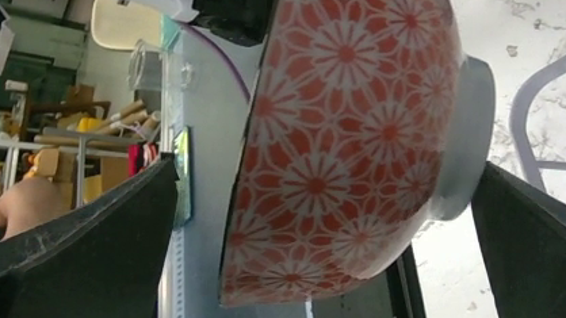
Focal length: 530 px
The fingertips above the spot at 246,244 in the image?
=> yep
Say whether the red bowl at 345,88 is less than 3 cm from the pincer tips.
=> nope
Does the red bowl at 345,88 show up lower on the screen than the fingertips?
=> nope
